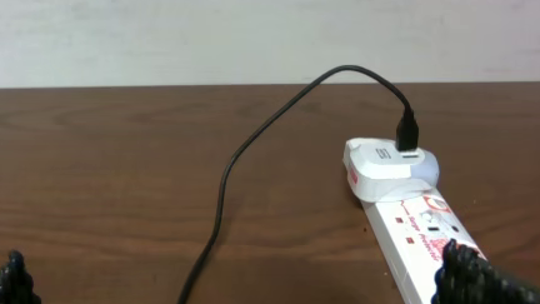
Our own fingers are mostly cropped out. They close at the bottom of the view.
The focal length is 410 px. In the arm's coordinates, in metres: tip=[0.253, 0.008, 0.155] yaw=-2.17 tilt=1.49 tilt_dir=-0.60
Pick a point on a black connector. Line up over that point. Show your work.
Black connector: at (408, 133)
Going straight down, the gripper lands: below the picture
Error right in the picture ≈ 0.145 m
Error up in the picture ≈ 0.232 m
Picture right, in the arm's axes = (cos(yaw), sin(yaw)) = (cos(-2.17), sin(-2.17)) = (-0.564, -0.826)
Picture up, in the arm's axes = (-sin(yaw), cos(yaw)) = (0.826, -0.564)
Move = error right · picture right + error up · picture up = 0.145 · (-0.564, -0.826) + 0.232 · (0.826, -0.564) = (0.110, -0.251) m
New position = tip + move = (0.253, 0.008) + (0.110, -0.251) = (0.363, -0.243) m
Distance to move = √(0.110² + (-0.251)²) = 0.274 m
Lined up before the move (within 0.02 m)? 0.274 ≥ 0.02, so no
